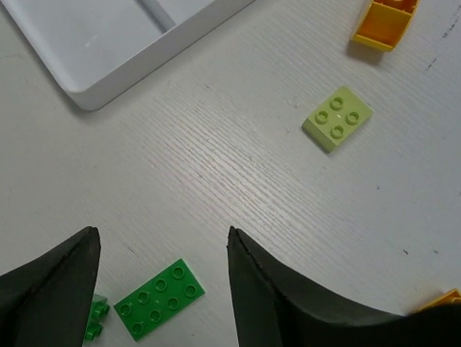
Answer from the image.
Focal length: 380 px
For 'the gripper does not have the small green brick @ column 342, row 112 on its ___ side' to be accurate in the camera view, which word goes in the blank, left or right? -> left
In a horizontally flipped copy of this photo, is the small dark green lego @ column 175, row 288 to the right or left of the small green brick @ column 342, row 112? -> right
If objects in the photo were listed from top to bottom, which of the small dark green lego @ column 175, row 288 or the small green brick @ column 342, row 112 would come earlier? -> the small green brick
